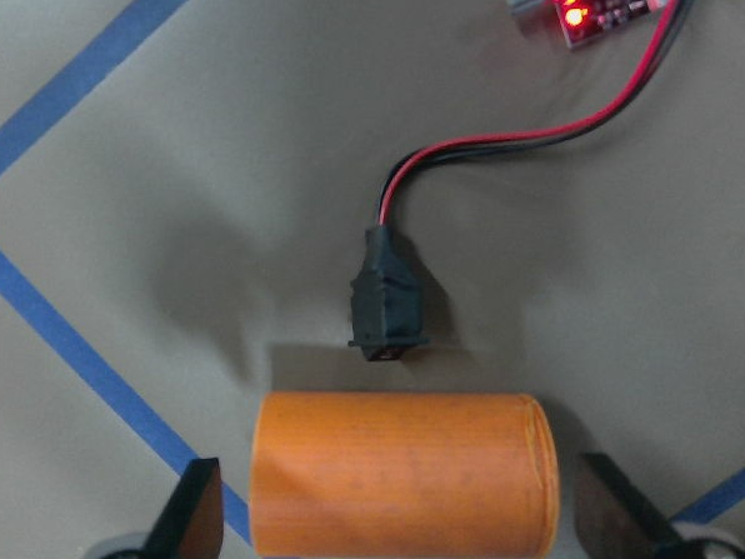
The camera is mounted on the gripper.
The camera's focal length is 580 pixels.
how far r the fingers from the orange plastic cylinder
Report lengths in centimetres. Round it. 1 cm.
